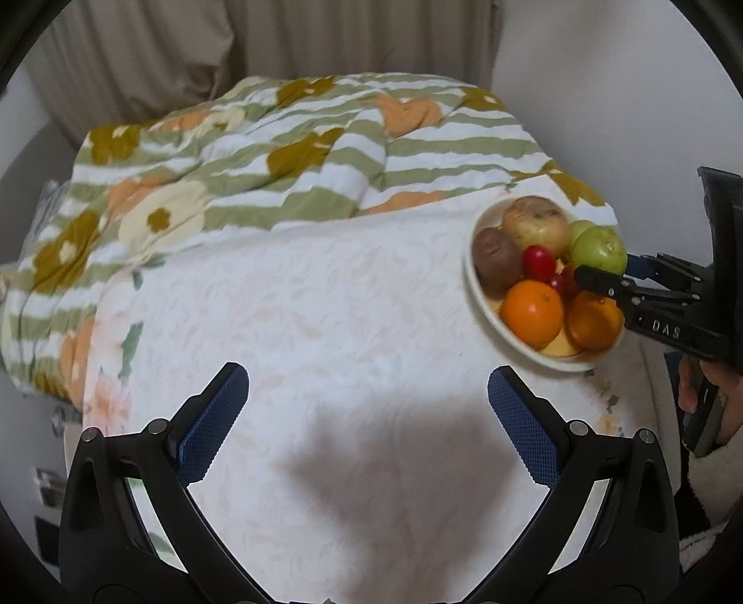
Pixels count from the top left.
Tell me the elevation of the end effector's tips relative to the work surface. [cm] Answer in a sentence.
The drop is 10.2 cm.

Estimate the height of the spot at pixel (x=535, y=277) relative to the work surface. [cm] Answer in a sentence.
Its height is 4.8 cm.

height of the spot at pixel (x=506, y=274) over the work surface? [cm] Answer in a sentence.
Its height is 4.7 cm.

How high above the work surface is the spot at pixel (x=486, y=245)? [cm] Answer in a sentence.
It's 5.7 cm up.

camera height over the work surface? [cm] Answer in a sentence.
The camera is at 23.3 cm.

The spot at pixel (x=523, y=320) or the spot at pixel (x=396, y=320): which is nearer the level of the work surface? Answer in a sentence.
The spot at pixel (x=396, y=320) is lower.

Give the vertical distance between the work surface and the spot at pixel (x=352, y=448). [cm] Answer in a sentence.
It's 0.0 cm up.

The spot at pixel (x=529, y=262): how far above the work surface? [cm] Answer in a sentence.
It's 5.6 cm up.

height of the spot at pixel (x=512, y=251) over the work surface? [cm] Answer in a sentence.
Its height is 5.9 cm.

